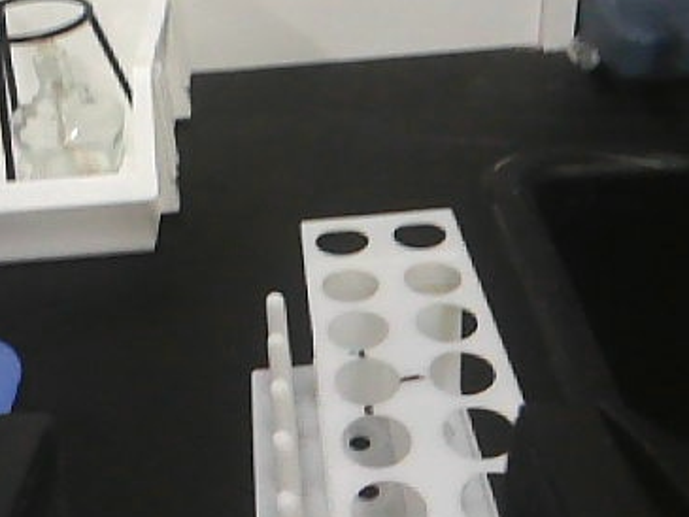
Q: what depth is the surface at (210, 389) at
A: 47.3 centimetres.
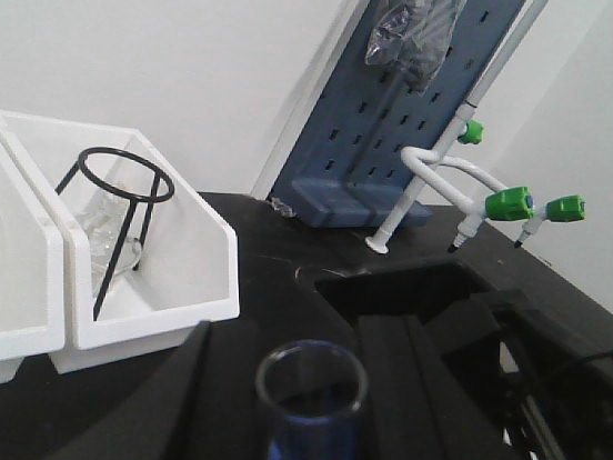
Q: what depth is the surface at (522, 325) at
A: 24.1 centimetres.
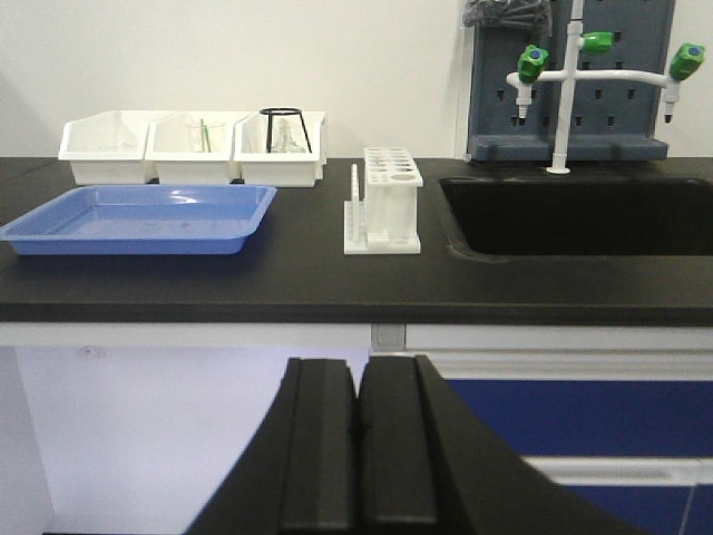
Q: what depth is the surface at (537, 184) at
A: 105.9 centimetres.
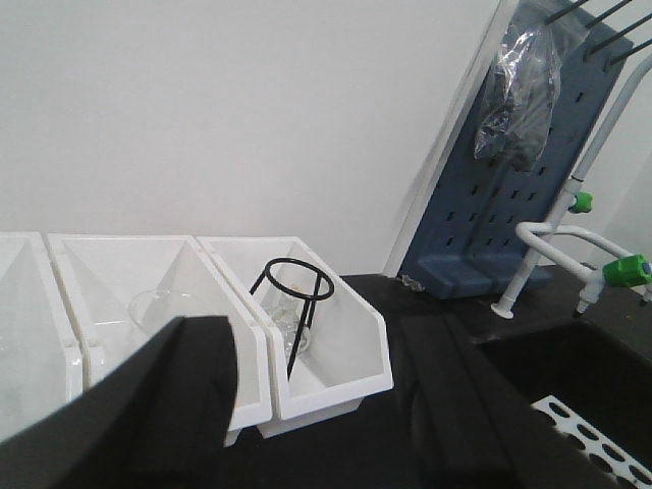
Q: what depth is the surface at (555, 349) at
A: 99.6 centimetres.
